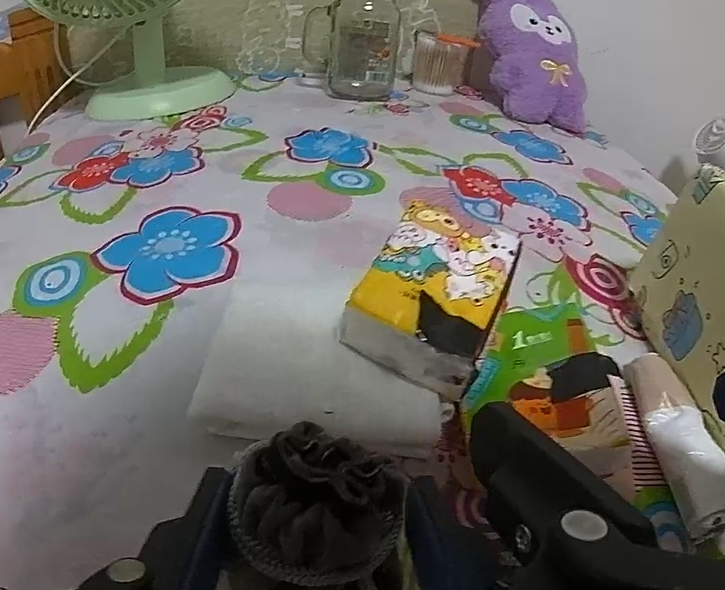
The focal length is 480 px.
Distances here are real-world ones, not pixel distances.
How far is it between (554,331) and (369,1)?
0.420 m

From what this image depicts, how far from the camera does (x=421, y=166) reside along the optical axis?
1.188 ft

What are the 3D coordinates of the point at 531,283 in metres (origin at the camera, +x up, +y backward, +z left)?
(0.009, -0.257, -0.095)

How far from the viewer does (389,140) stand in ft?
1.328

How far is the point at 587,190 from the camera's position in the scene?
388 millimetres

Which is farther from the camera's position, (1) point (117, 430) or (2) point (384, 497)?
(1) point (117, 430)

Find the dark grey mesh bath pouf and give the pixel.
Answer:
[315, 516]

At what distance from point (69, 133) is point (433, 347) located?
0.445 metres

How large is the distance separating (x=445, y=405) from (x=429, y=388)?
0.033ft

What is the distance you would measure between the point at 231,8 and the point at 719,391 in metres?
0.641

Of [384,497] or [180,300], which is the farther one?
[180,300]

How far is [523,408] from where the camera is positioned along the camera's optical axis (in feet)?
0.511

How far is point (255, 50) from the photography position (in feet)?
1.875

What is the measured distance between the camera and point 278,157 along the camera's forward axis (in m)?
0.354

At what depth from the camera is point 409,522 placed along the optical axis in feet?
0.315

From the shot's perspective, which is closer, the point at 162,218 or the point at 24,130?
the point at 162,218

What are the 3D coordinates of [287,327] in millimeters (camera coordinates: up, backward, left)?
(-12, -174, 28)

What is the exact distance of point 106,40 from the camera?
508mm
